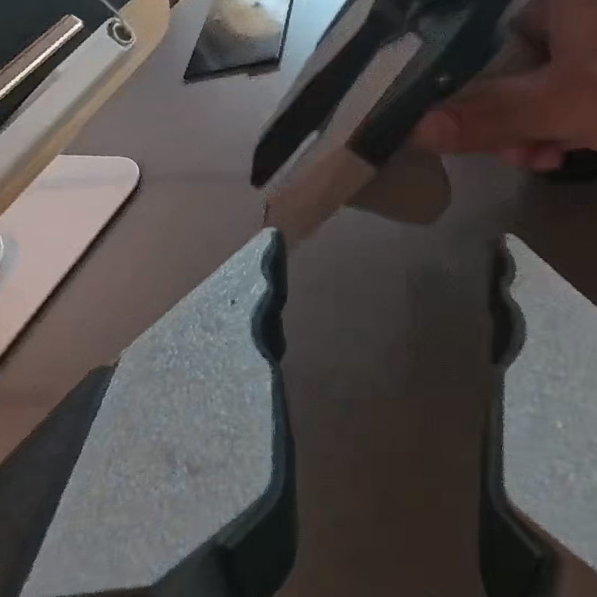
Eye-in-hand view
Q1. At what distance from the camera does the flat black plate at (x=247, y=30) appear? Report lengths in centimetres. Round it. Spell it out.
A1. Forty-seven centimetres

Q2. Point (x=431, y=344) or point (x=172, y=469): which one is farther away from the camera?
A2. Point (x=431, y=344)

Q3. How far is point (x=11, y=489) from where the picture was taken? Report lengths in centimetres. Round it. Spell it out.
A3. Eight centimetres

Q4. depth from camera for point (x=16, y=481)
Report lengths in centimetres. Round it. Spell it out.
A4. Eight centimetres

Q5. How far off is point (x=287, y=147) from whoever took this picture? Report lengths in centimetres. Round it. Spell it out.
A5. Twenty-seven centimetres

